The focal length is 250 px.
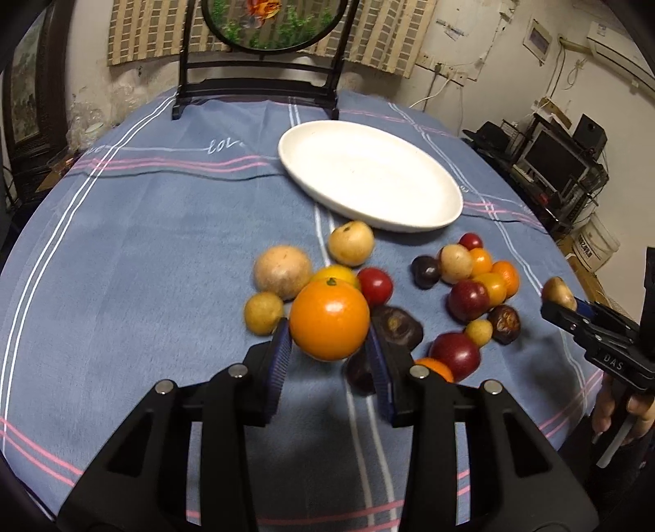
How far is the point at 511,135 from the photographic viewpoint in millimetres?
1101

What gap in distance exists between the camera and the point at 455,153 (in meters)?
0.504

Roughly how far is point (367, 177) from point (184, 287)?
263 millimetres

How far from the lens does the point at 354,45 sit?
806mm

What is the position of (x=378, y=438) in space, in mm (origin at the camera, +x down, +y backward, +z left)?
(116, -131, -33)

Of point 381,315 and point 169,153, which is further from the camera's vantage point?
point 169,153

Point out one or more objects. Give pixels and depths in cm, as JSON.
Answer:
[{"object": "empty white plate", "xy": [369, 173], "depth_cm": 33.6}, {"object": "blue striped cloth", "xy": [143, 246], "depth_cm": 18.3}]

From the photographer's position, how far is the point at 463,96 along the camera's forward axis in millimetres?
1067

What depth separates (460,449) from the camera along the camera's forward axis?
0.125m

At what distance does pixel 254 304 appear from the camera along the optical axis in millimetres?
158

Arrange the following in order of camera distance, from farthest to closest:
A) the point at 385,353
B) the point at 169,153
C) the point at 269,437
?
the point at 169,153 → the point at 269,437 → the point at 385,353

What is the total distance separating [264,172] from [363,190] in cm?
12.2

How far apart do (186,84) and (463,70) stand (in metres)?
1.368

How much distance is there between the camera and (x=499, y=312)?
0.205 meters

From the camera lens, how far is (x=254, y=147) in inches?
12.65

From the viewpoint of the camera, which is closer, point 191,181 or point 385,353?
point 385,353

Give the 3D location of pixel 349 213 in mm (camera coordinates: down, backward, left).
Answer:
(-44, -237, -21)

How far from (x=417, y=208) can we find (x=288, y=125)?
278 mm
